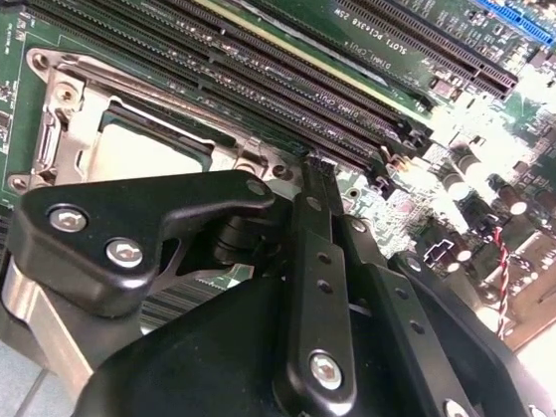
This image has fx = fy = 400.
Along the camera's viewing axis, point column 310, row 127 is 14.7 centimeters out.
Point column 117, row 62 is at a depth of 13.5 centimeters.
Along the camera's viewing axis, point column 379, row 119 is 14.1 centimeters out.
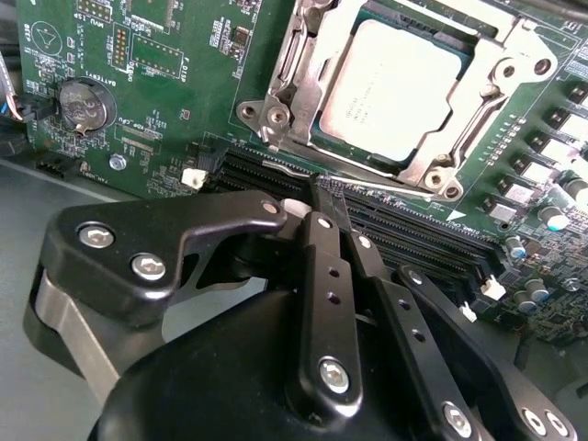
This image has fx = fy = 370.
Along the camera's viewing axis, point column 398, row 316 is 9.0 centimeters out.
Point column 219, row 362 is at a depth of 6.5 centimeters.
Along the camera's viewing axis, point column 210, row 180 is 15.5 centimeters out.
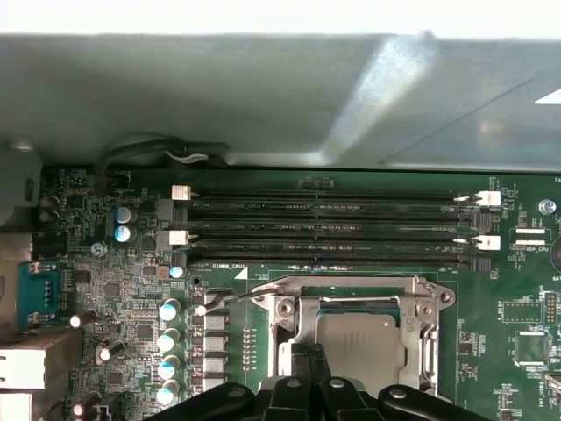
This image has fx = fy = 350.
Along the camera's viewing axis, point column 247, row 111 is 10.2 centimeters out.
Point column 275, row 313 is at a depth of 16.9 centimeters.
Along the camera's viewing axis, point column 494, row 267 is 17.6 centimeters out.
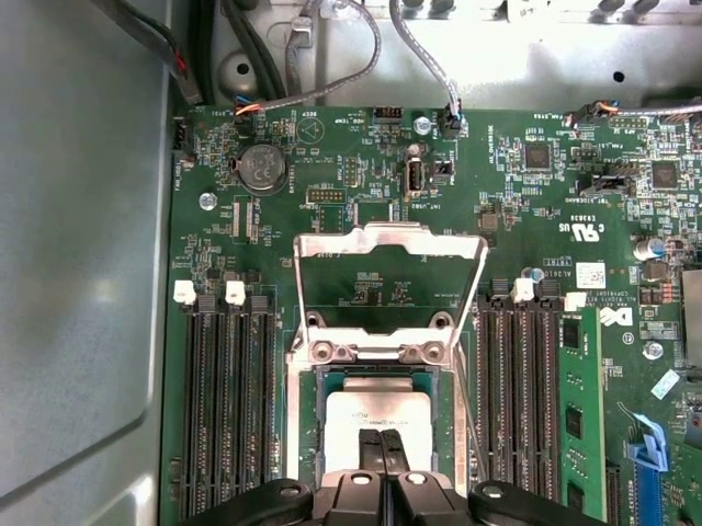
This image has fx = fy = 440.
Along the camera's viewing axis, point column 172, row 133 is 18.9 centimeters out.
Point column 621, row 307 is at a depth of 18.9 centimeters.
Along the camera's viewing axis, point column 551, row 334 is 18.2 centimeters out.
